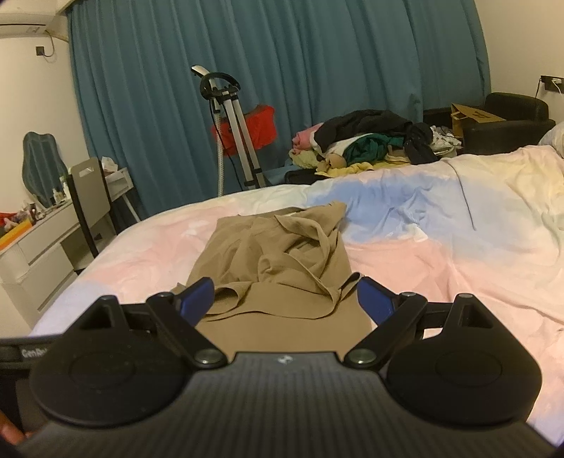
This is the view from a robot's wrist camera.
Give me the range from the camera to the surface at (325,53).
about 136.2 cm

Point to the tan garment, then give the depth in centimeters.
(282,261), 36.1 cm

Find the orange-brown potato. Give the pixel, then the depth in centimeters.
I can't find the orange-brown potato in this picture.

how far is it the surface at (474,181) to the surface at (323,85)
about 126.3 cm

